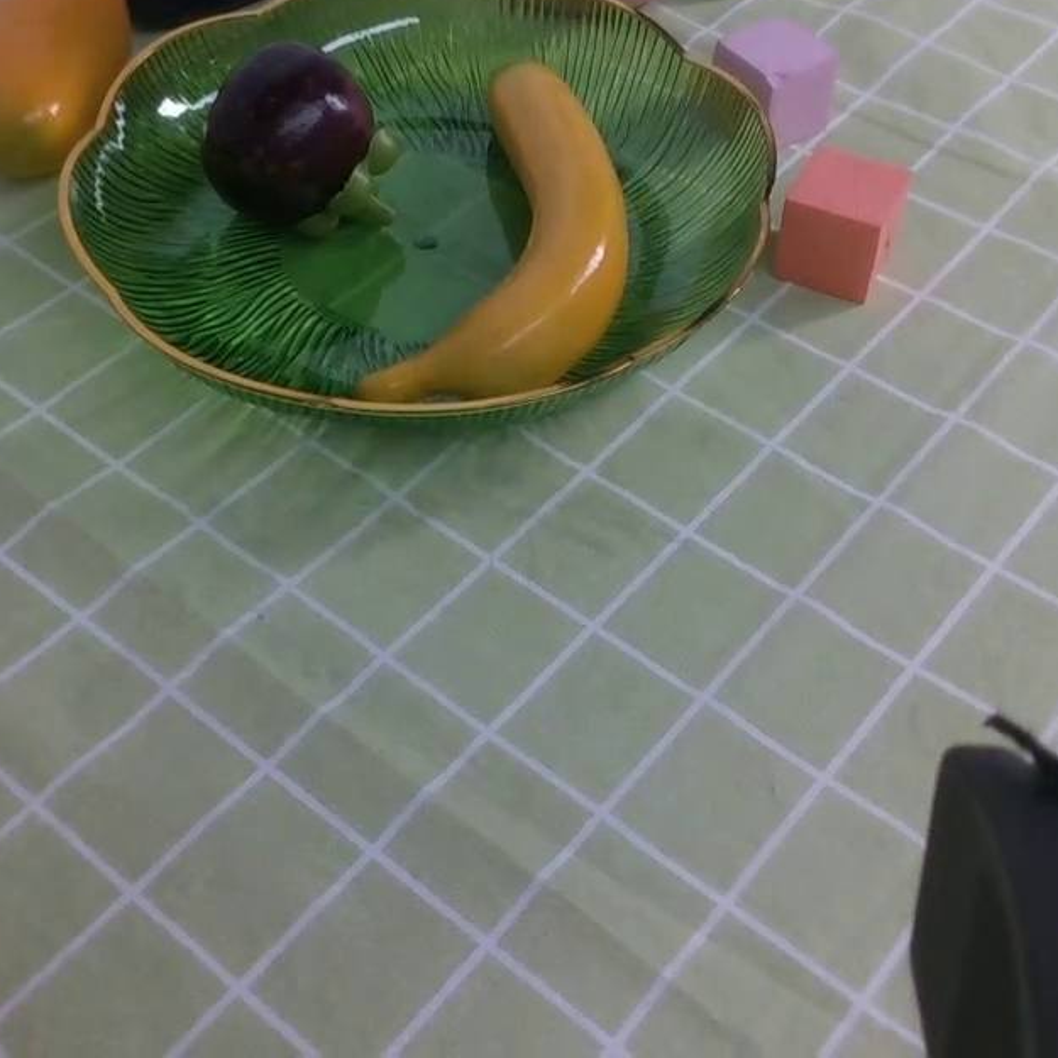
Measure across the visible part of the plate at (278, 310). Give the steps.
Real span ≈ 24.1 cm
Opposite edges: (67, 164), (767, 234)
Span in the image = sqrt((767 - 67)^2 + (234 - 164)^2) = 703 px
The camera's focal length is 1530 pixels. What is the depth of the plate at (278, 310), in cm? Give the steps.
Depth = focal length * real span / span in the image = 1530 * 24.1 / 703 = 52.5 cm
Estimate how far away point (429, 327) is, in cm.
52.5
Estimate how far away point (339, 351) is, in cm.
52.1
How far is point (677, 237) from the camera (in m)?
0.545
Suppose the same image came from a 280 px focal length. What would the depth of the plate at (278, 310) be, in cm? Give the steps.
Depth = focal length * real span / span in the image = 280 * 24.1 / 703 = 9.6 cm
